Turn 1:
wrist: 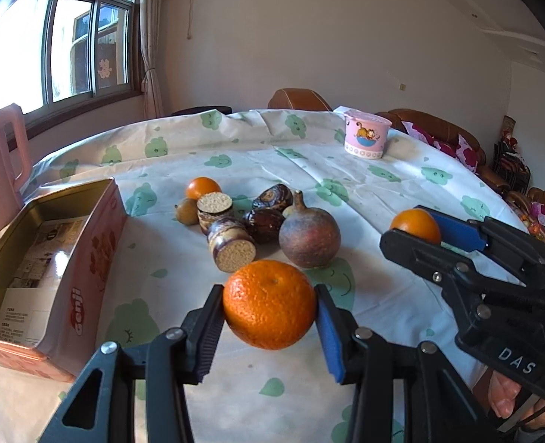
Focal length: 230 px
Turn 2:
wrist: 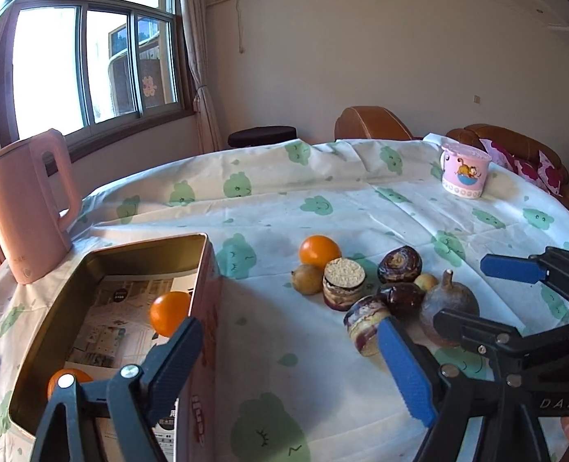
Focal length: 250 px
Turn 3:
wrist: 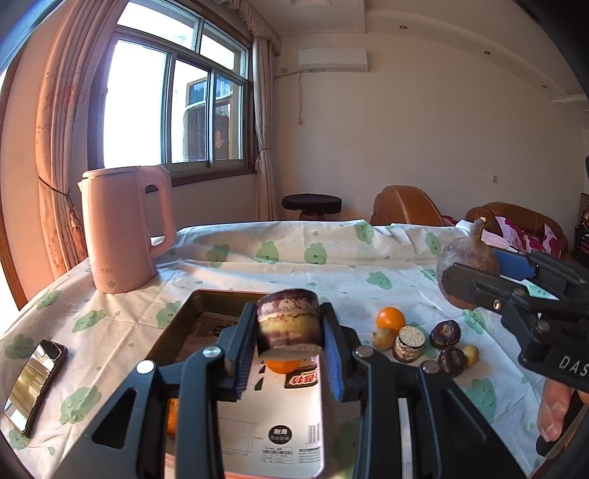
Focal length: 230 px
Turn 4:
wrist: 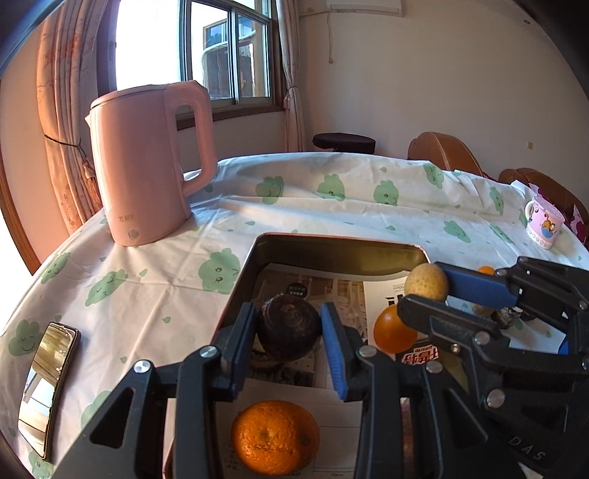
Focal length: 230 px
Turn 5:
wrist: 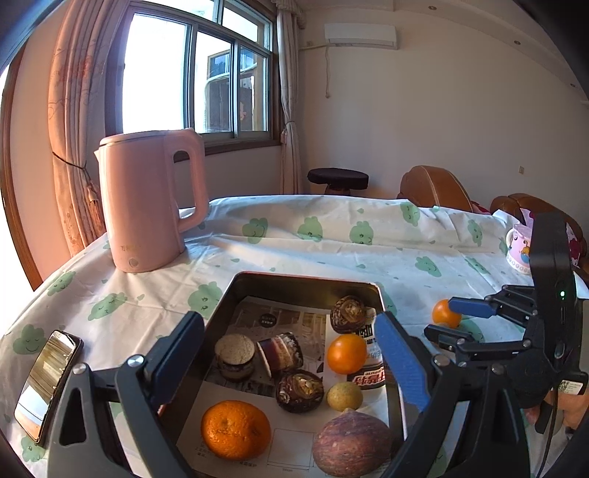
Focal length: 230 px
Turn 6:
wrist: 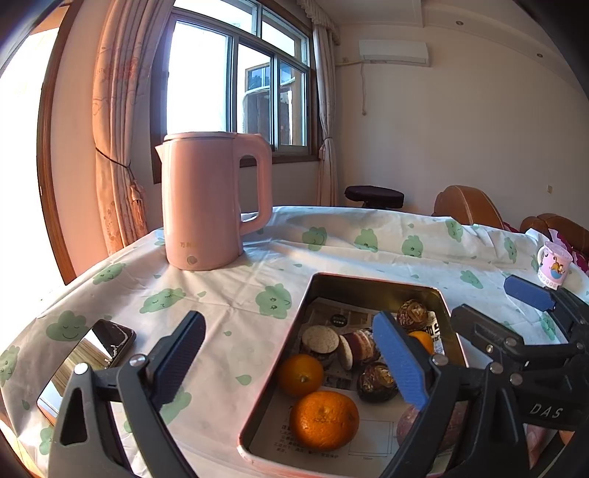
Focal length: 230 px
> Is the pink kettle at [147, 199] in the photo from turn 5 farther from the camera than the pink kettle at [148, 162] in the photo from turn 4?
yes
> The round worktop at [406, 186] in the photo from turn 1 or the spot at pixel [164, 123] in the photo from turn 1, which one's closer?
the round worktop at [406, 186] in the photo from turn 1
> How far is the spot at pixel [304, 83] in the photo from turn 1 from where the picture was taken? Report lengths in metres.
2.13 meters
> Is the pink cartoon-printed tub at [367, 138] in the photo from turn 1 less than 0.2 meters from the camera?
no
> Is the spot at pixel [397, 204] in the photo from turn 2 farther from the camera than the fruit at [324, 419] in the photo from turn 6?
yes
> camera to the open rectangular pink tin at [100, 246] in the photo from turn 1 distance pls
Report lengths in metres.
0.15 meters
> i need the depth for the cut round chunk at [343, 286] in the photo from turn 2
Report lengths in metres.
0.17 meters
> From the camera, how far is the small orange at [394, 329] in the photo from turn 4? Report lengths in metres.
0.13 meters
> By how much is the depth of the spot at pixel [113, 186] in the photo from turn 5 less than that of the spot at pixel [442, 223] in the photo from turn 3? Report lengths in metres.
0.89 meters
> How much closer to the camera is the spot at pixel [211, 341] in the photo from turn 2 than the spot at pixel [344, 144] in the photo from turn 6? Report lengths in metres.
2.17 meters
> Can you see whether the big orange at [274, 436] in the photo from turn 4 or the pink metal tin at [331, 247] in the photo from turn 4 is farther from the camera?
the pink metal tin
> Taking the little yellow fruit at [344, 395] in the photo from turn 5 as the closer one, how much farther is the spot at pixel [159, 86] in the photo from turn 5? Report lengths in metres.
0.73 meters
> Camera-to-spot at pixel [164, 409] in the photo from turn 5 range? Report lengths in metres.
0.10 meters
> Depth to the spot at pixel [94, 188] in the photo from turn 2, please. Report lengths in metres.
1.03 meters
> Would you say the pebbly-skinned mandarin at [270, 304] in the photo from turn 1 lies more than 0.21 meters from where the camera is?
no
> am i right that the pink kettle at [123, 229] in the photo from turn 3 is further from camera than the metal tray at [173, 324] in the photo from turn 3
yes
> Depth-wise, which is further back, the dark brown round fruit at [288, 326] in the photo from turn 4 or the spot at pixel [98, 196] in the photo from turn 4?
the spot at pixel [98, 196] in the photo from turn 4
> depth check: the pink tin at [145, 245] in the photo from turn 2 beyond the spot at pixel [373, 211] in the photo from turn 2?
no
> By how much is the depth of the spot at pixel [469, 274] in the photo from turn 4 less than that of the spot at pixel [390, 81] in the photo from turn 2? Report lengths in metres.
1.88 meters
